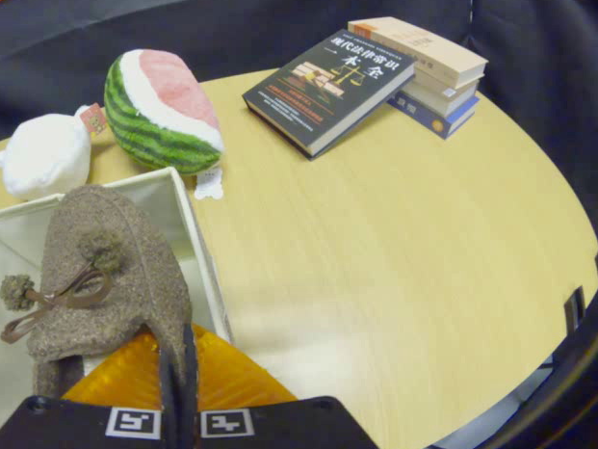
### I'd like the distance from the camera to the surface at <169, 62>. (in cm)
38.2

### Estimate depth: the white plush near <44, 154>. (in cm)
28.8

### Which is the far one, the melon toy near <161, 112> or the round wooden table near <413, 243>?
round wooden table

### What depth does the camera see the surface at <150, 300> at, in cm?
11.8

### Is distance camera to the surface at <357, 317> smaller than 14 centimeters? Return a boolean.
False

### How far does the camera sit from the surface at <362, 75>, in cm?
44.3

